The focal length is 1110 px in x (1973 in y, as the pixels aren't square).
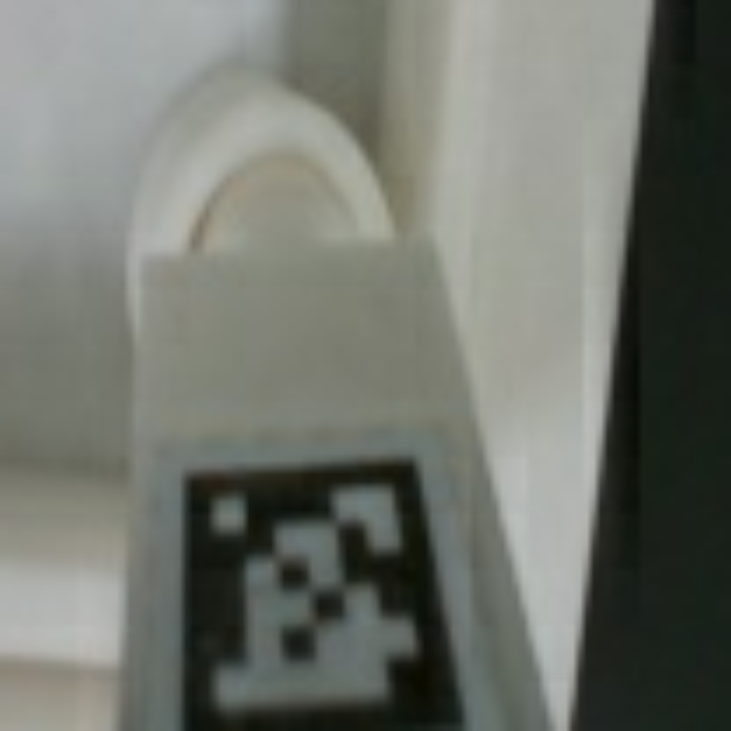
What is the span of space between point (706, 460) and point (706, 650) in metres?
0.019

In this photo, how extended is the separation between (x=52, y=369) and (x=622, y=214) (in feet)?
0.257

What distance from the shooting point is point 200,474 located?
84 mm

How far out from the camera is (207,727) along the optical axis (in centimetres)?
7.2

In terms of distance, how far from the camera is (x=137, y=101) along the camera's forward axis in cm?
15.2

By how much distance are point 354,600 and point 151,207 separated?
0.076 metres

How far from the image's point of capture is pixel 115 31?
0.150m

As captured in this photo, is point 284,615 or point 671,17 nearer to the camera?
point 284,615

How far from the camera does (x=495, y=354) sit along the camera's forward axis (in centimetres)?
14.5

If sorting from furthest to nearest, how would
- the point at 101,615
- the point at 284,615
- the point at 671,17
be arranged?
1. the point at 671,17
2. the point at 101,615
3. the point at 284,615

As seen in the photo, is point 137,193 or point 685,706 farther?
point 685,706

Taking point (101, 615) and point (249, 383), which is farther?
point (101, 615)

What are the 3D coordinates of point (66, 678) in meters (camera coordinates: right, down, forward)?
(-0.037, 0.022, 0.135)

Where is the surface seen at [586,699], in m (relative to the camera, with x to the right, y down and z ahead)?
(0.036, 0.030, 0.187)

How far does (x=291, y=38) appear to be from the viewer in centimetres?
15.7

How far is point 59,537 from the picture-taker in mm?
139

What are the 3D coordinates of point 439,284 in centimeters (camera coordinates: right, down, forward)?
(0.6, -0.4, 9.7)

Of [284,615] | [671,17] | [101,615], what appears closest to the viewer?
[284,615]

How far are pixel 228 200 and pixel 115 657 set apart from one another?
0.035 metres

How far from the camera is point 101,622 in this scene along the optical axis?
13.4 centimetres

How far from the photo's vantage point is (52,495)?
15.0 centimetres

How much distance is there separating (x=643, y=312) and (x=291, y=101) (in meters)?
0.071
